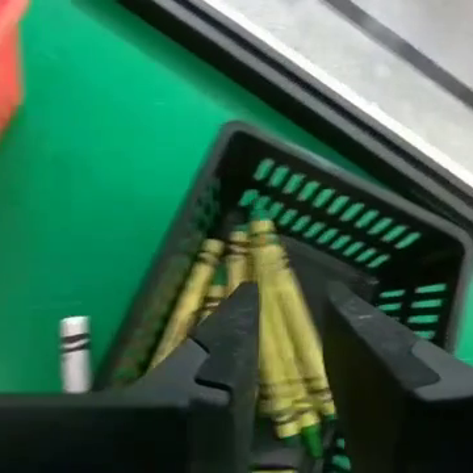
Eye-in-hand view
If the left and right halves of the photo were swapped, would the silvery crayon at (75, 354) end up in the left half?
no
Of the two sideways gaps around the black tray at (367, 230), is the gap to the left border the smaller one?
no
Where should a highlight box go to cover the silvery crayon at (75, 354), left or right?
left
